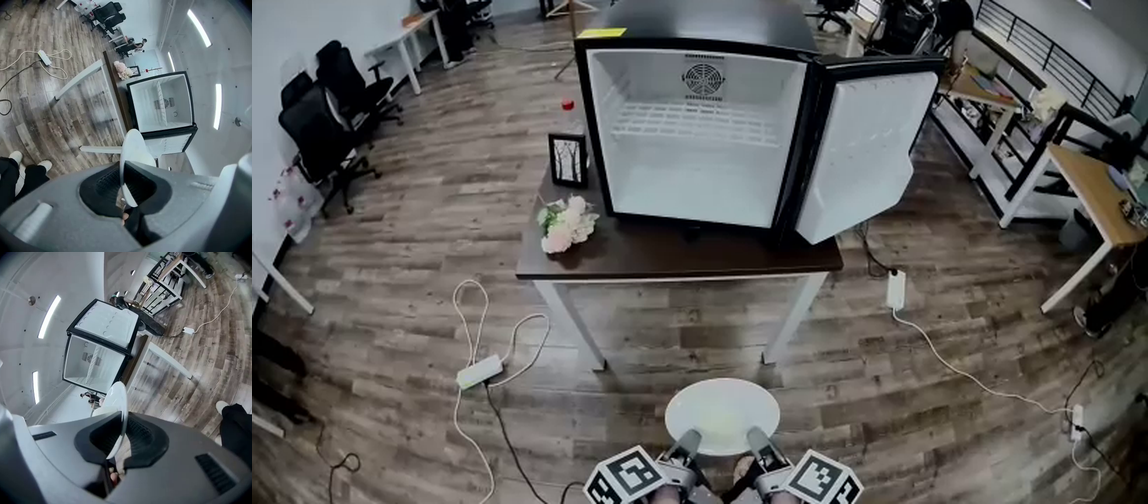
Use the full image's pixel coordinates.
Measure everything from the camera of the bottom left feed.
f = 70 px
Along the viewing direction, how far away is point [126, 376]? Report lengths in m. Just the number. 0.51
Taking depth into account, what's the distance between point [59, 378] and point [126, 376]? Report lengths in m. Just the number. 6.09
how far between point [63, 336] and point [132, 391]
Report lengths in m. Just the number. 5.19
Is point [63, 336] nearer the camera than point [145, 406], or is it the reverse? point [145, 406]
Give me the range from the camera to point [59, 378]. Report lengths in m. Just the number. 4.29
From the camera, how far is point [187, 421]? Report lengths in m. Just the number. 0.60
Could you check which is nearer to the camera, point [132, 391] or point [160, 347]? point [160, 347]
